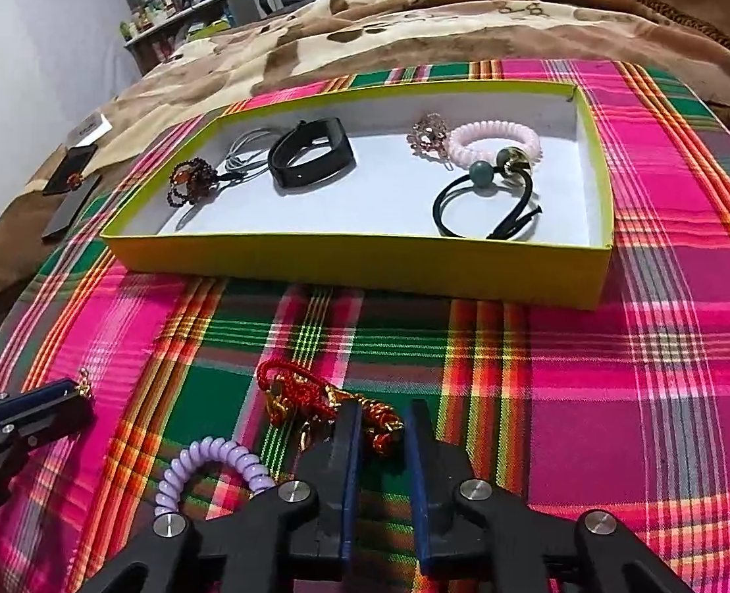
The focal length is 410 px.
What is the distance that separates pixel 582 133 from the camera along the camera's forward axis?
19.1 cm

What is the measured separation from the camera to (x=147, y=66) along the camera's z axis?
6.518 ft

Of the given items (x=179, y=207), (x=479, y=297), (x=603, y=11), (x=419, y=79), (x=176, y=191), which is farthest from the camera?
(x=603, y=11)

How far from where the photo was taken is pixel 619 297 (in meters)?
0.139

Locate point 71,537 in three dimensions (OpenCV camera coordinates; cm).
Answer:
(-13.8, 10.9, 12.5)

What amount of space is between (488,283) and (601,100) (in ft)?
0.717

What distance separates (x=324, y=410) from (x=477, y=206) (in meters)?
0.121

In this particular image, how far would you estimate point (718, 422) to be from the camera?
94 mm

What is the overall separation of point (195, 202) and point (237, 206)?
4.6cm

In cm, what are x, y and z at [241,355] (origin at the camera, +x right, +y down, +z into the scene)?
(-5.4, 2.5, 17.0)

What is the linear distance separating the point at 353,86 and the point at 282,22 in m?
1.029

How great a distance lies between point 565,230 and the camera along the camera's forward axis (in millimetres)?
167

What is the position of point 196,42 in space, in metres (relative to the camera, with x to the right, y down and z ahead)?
(-0.662, -0.991, 1.253)

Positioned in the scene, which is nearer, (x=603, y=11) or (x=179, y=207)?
(x=179, y=207)

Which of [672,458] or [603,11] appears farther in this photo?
[603,11]

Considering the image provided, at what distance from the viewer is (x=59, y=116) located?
1.399m

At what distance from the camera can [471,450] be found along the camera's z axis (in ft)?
0.390

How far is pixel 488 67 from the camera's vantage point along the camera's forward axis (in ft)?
1.050

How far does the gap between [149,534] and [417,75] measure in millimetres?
385

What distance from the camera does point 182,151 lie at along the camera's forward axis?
280 mm

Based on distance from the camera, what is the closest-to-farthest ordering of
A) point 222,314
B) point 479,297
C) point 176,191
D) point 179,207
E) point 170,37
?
point 479,297 → point 222,314 → point 176,191 → point 179,207 → point 170,37

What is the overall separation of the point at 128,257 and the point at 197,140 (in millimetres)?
122

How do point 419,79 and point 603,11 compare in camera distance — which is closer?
point 419,79
